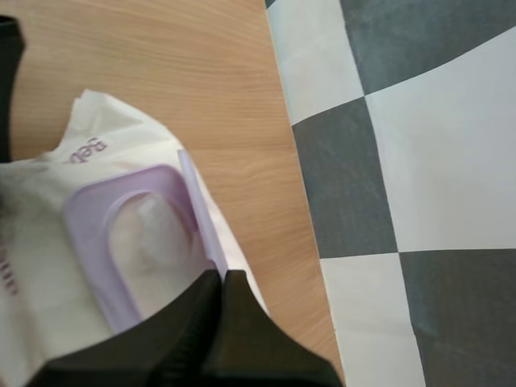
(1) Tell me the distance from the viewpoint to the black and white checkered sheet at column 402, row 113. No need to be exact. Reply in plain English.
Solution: The black and white checkered sheet at column 402, row 113 sits about 11 inches away.
